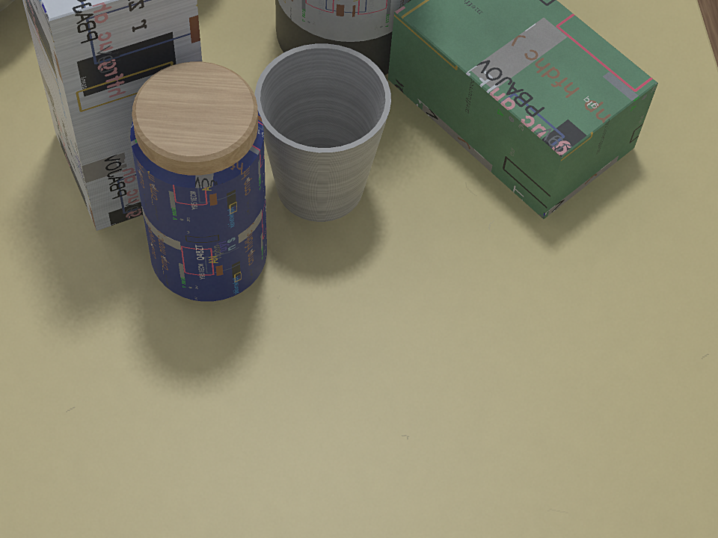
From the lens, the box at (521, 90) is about 775 mm away.
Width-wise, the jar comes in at 64 mm.
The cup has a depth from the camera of 800 mm.
